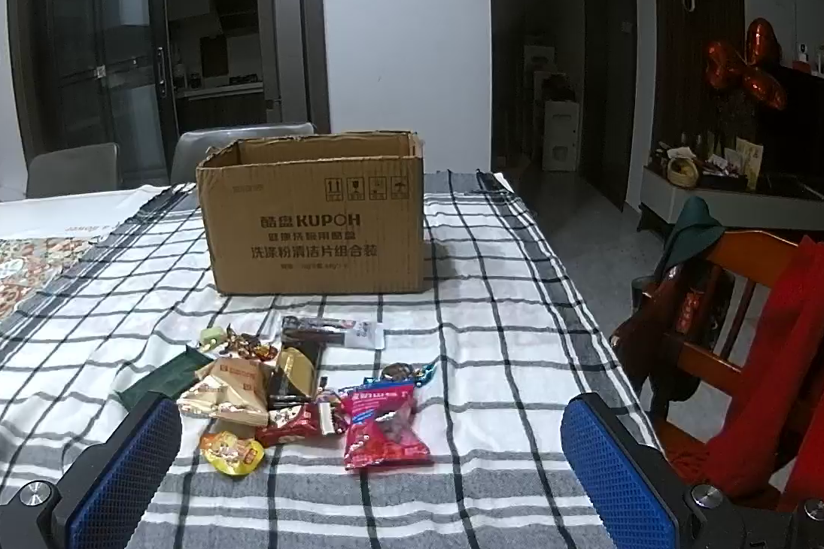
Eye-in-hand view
Suppose the small orange packet seen at column 232, row 450 gets bumped rightward in the photo. Does that move it toward the centre?
A. no
B. yes
B.
Which way could the pink-red packet seen at column 384, row 424 slide in the image and risk hitting the beige packet seen at column 230, row 388, right or left?
A. left
B. right
A.
If the robot visits the pink-red packet seen at column 384, row 424 first and then the small orange packet seen at column 232, row 450, which way does it travel between them, right or left?
A. right
B. left
B.
